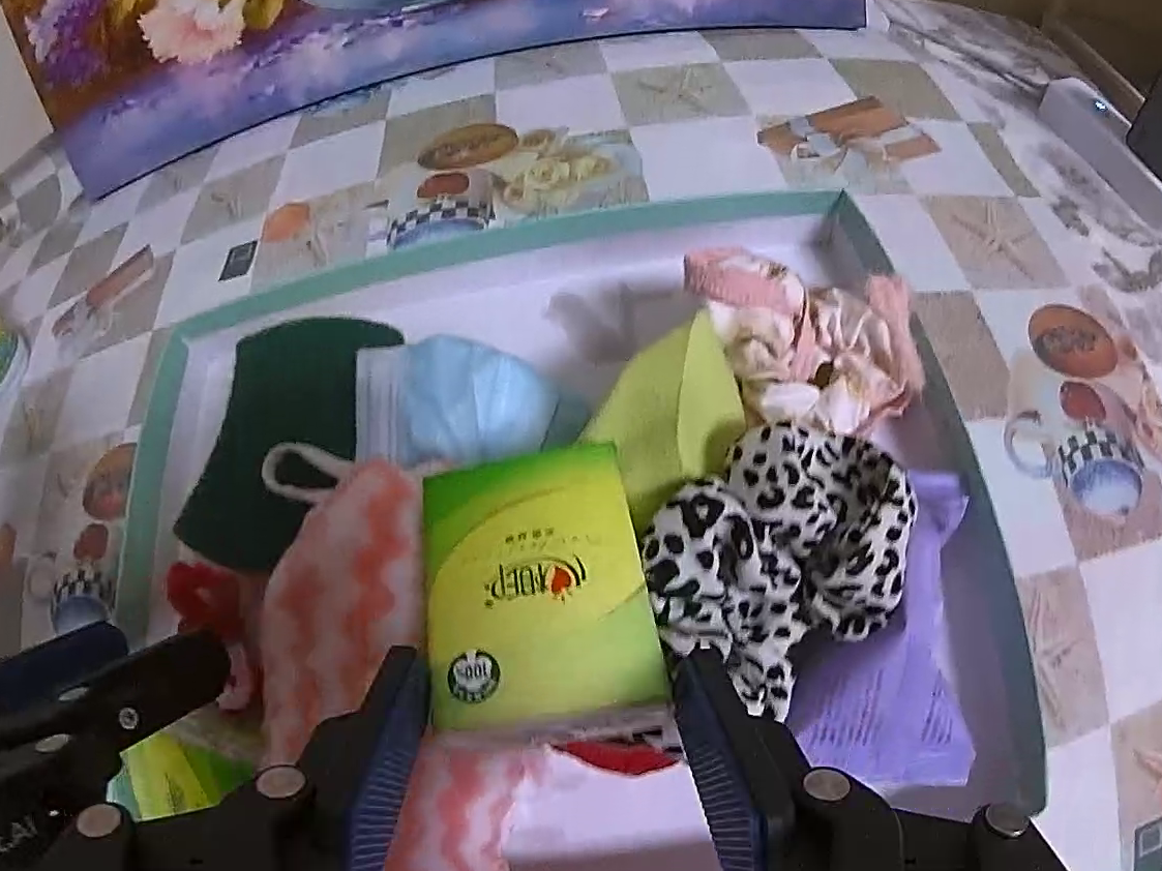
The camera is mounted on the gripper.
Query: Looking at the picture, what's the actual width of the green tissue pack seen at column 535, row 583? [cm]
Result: I'd estimate 4.7 cm.
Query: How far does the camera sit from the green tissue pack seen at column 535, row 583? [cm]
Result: Roughly 13.1 cm.
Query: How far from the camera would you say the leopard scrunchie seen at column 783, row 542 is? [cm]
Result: 14.5 cm from the camera.
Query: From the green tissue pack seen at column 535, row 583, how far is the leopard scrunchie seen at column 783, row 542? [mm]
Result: Roughly 61 mm.
